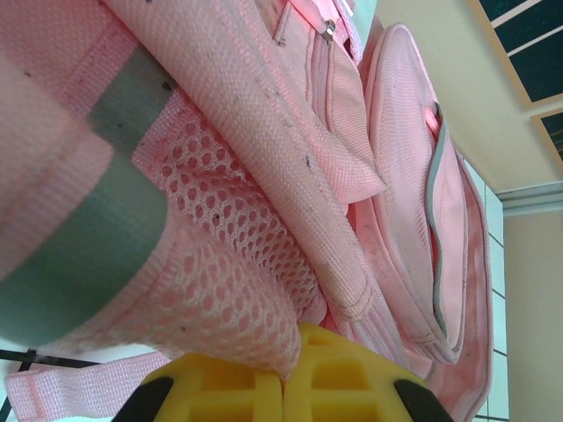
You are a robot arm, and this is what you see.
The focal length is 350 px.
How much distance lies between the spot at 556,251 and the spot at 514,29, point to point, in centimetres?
Looks like 45.4cm.

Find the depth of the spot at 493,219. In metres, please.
Somewhere near 0.661m.

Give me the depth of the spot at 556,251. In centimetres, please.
It's roughly 65.8cm from the lens.

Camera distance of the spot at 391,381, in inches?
Close to 2.5in.

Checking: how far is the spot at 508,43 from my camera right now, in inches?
It's about 17.1in away.

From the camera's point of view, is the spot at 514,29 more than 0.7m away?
no

